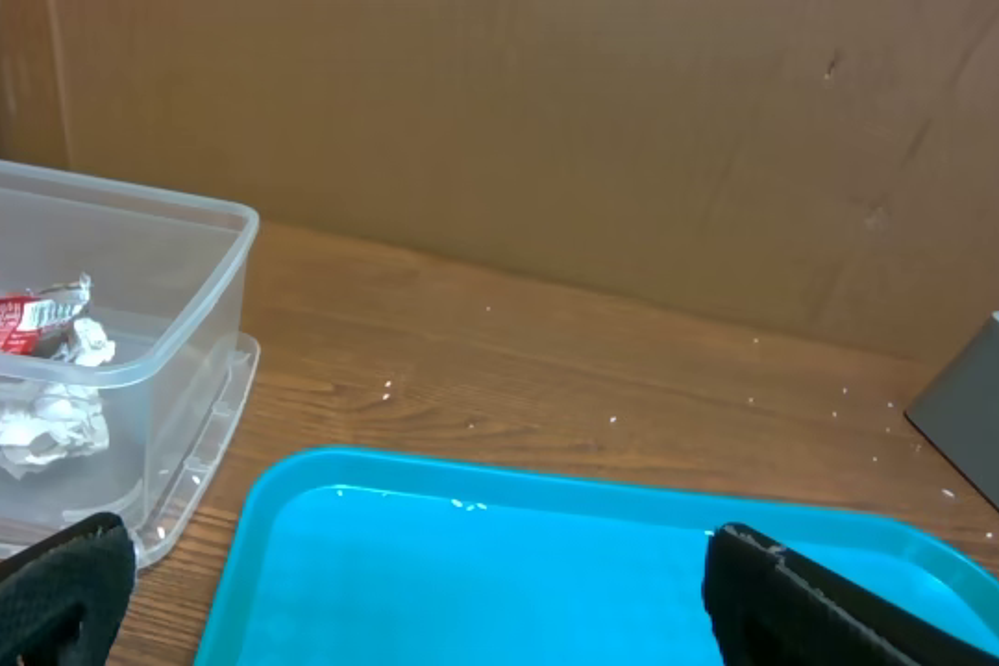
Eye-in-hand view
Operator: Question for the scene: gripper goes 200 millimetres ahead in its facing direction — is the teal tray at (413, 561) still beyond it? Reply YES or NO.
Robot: NO
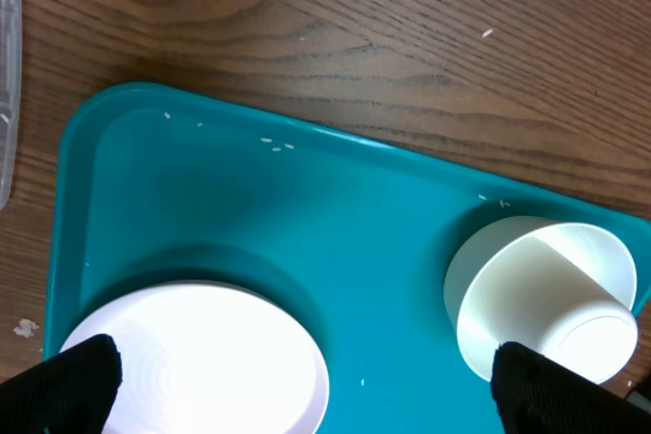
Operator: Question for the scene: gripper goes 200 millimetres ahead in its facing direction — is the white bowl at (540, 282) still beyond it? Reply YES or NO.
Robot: NO
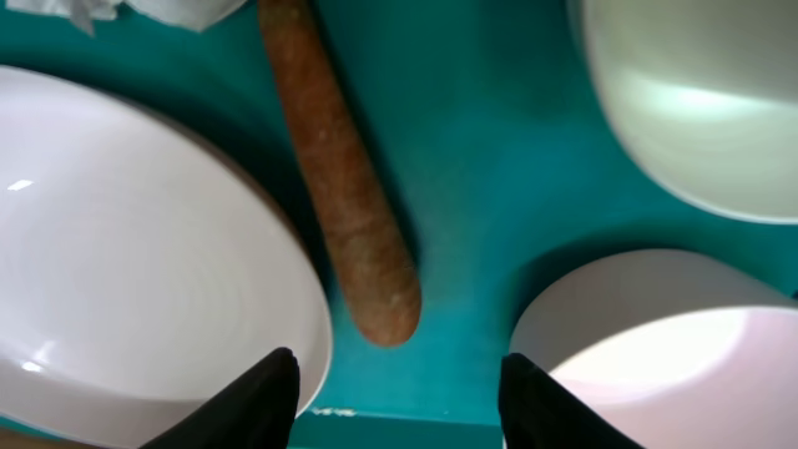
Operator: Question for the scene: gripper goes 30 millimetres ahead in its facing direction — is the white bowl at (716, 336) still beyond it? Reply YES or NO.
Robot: YES
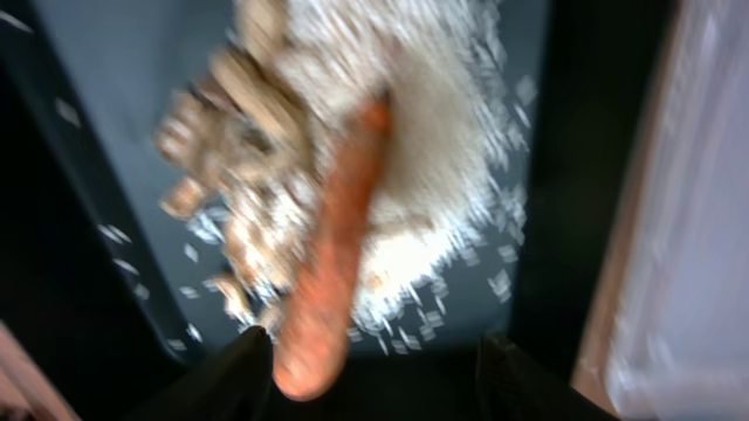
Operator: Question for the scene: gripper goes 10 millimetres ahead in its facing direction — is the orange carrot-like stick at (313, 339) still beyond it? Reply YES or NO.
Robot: YES
